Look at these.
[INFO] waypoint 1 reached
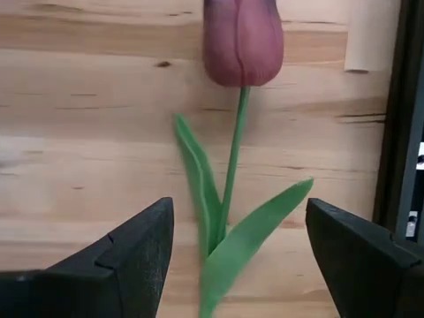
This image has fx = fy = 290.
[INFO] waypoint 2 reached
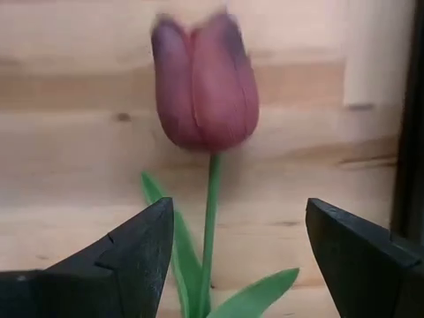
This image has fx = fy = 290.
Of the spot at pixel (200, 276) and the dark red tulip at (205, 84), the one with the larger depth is the spot at pixel (200, 276).
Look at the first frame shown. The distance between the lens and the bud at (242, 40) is 0.113 metres.
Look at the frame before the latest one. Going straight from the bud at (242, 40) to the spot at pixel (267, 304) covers 0.147 metres.
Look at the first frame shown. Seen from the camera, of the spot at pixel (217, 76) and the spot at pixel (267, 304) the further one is the spot at pixel (267, 304).
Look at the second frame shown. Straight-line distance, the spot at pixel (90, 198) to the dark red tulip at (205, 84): 0.079 metres.
